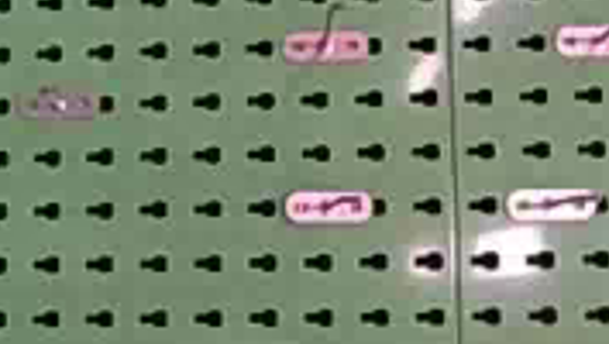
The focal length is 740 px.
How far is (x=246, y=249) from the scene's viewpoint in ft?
2.367

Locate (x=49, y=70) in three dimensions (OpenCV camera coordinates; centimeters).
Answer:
(-26.0, -10.3, 73.7)

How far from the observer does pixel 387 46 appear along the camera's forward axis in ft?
2.506

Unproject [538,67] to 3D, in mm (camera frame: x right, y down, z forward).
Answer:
(226, -102, 772)

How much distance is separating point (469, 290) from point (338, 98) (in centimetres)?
22.6

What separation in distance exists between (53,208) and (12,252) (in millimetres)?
66

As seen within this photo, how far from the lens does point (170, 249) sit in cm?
71.6

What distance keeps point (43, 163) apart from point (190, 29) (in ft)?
0.677

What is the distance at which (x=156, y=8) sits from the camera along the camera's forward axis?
75.4 centimetres

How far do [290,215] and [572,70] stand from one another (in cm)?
31.3

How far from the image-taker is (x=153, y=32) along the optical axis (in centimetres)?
75.0

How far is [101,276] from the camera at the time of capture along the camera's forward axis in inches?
27.80

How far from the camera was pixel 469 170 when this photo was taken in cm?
75.1

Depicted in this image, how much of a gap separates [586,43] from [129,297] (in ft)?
1.693

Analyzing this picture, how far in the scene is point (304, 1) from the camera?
2.509 feet

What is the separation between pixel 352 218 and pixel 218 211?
13.7 cm

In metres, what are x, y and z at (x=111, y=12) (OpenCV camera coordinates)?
(-0.198, -0.163, 0.750)

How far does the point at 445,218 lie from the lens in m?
0.740
